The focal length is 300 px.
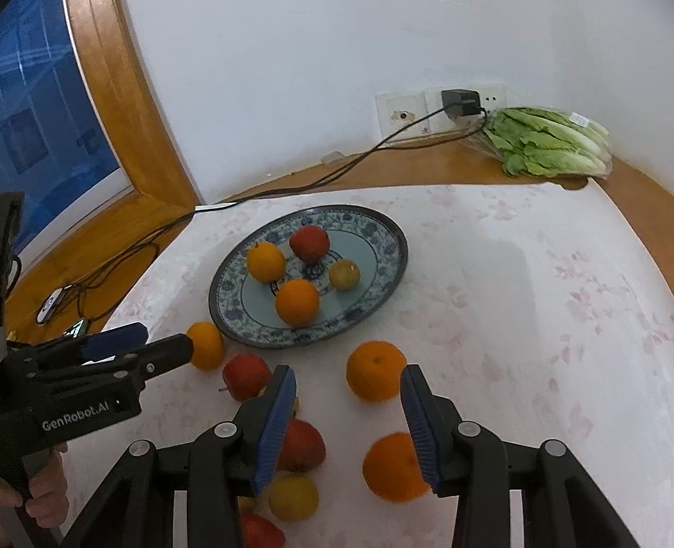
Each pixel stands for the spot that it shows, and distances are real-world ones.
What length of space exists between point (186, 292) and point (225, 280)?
64mm

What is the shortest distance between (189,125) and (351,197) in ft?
0.95

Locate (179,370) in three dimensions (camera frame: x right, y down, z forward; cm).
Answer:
(-13.1, 7.7, 21.5)

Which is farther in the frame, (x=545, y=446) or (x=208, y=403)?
(x=208, y=403)

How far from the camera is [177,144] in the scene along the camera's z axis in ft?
1.32

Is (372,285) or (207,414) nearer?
(207,414)

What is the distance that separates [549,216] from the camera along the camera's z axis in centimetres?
24.5

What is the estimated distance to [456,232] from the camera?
0.26 metres

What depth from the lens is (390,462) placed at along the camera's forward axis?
0.11 metres

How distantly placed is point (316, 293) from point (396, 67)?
1.369 feet

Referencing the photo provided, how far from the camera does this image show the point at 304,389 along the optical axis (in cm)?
18.2

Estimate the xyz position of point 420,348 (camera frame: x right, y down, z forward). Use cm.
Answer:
(5.3, 4.7, 18.4)

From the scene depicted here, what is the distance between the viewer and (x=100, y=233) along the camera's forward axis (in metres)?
0.43

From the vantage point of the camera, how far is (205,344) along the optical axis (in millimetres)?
197

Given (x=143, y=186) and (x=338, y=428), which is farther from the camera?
(x=143, y=186)

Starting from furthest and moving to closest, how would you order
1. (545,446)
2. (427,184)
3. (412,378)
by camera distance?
1. (427,184)
2. (412,378)
3. (545,446)

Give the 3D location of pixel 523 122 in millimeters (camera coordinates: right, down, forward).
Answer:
(256, -219, 324)

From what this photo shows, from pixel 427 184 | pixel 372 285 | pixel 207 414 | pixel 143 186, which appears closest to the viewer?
pixel 207 414

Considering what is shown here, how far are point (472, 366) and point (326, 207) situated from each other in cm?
21.3

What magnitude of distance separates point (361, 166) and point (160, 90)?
1.129 feet

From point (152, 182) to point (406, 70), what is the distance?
0.45 meters

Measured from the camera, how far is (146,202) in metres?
0.43

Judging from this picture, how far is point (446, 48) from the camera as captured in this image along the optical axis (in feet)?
1.26
